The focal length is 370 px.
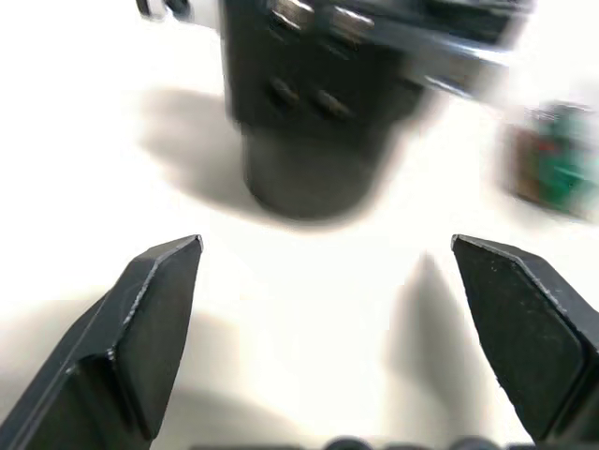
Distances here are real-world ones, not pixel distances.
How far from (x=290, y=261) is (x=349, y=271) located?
0.018 metres

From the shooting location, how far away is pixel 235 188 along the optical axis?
123 millimetres

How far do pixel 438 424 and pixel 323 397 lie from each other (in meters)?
0.028

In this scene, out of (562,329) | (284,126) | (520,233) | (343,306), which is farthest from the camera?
(520,233)

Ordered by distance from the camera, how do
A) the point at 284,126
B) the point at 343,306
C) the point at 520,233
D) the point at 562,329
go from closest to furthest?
the point at 562,329 → the point at 284,126 → the point at 343,306 → the point at 520,233

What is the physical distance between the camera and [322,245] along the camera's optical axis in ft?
0.372

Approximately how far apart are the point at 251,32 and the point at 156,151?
7.6 cm

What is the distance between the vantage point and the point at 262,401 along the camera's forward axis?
0.283 ft

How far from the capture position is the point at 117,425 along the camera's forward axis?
0.206 ft

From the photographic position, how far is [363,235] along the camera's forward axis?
0.117 m

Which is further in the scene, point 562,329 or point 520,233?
point 520,233

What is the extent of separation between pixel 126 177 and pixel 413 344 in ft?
0.338

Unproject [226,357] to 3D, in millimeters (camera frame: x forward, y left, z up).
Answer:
(91, 19, -33)

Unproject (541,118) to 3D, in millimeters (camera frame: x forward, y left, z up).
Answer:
(142, -93, 41)

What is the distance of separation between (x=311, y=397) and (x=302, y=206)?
52 millimetres

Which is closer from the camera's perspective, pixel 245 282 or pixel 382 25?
pixel 382 25

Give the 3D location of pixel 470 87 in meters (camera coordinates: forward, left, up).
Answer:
(0.072, -0.033, 0.026)

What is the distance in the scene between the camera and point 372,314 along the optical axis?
0.101m

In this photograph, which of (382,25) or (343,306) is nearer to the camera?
(382,25)

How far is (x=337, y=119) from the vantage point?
3.03 inches

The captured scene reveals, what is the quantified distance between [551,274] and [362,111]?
1.90 inches

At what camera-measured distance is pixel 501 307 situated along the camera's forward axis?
0.253 feet

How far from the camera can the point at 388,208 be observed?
124mm
